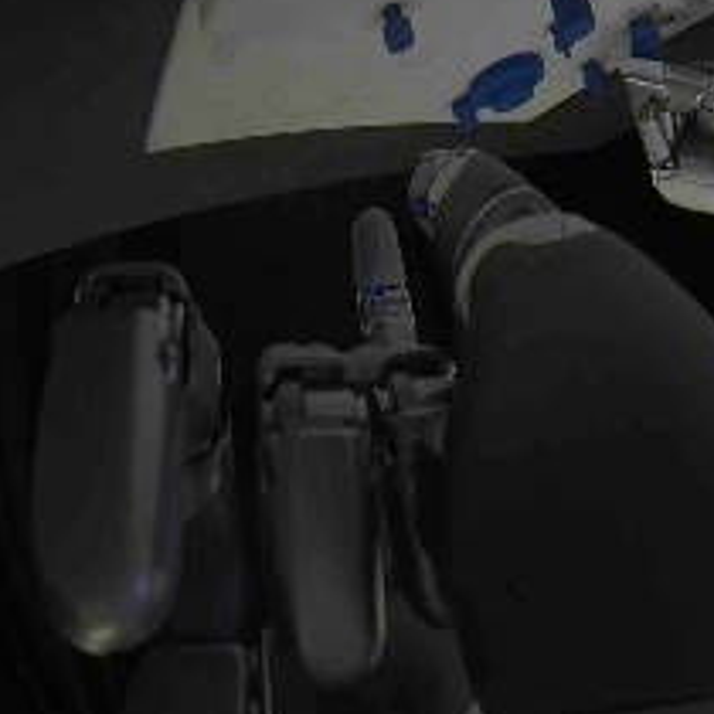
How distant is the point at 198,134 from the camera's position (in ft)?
0.84

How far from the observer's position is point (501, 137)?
492mm

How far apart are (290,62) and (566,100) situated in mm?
355

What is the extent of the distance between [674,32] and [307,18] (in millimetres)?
341

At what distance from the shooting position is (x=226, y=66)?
0.20m

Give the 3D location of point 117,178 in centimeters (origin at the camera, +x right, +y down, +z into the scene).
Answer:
(-15.9, -8.6, 27.5)

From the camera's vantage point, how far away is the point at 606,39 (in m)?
0.28

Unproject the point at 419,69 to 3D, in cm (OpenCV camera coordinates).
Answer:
(3.5, -14.8, 27.0)

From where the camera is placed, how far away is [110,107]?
8.21 inches

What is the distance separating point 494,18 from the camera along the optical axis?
216 mm

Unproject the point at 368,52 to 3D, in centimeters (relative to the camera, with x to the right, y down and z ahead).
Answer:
(0.1, -13.3, 23.3)

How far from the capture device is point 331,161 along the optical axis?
0.40 m

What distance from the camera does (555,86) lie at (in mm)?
375

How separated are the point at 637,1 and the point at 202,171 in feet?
1.05

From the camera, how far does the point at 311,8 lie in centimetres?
16.1
